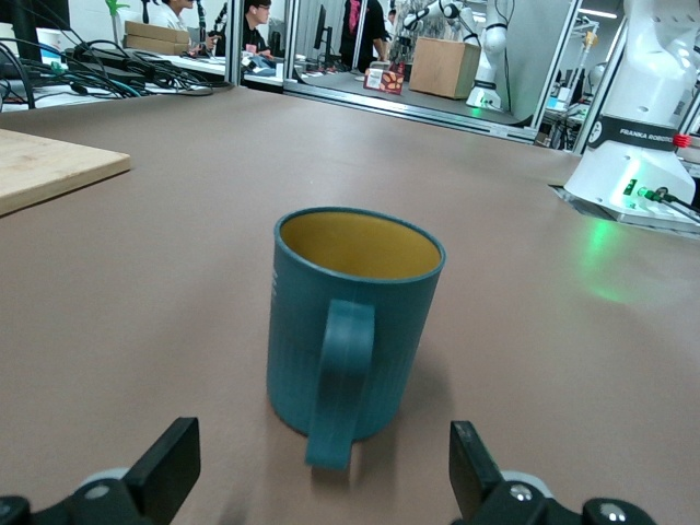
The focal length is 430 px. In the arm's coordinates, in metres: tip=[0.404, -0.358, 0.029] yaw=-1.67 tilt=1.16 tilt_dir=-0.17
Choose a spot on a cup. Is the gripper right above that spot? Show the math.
Cup: pixel (341, 347)
Going straight down, the gripper lands at: (326, 427)
Error right in the picture ~ 0.000 m
Error up in the picture ~ 0.006 m
Picture right, in the arm's axes = (cos(yaw), sin(yaw)) = (cos(-1.67), sin(-1.67)) = (-0.099, -0.995)
Picture up, in the arm's axes = (-sin(yaw), cos(yaw)) = (0.995, -0.099)
Move = error right * picture right + error up * picture up = 0.000 * (-0.099, -0.995) + 0.006 * (0.995, -0.099) = (0.006, -0.001) m
Target = tip + move = (0.404, -0.358) + (0.006, -0.001) = (0.410, -0.359) m
Distance to move = sqrt(0.006**2 + (-0.001)**2) = 0.006 m
Lined up (within 0.02 m)? 0.006 < 0.02, so yes
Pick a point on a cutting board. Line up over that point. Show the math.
Cutting board: pixel (42, 168)
Going straight down, the gripper lands at: (326, 427)
Error right in the picture ~ -0.304 m
Error up in the picture ~ 0.309 m
Picture right, in the arm's axes = (cos(yaw), sin(yaw)) = (cos(-1.67), sin(-1.67)) = (-0.099, -0.995)
Picture up, in the arm's axes = (-sin(yaw), cos(yaw)) = (0.995, -0.099)
Move = error right * picture right + error up * picture up = -0.304 * (-0.099, -0.995) + 0.309 * (0.995, -0.099) = (0.338, 0.272) m
Target = tip + move = (0.404, -0.358) + (0.338, 0.272) = (0.742, -0.086) m
Distance to move = sqrt(0.338**2 + 0.272**2) = 0.434 m
Lined up before the move (within 0.02 m)? 0.434 >= 0.02, so no
